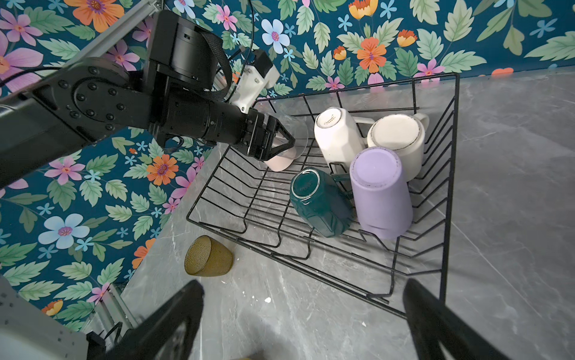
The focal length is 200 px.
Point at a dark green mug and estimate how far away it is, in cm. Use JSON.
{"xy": [320, 201], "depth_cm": 28.9}
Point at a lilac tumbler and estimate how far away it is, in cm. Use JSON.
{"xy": [384, 208], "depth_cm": 25.7}
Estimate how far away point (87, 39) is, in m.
0.519
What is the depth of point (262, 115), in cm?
30.4
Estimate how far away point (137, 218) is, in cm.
66.3
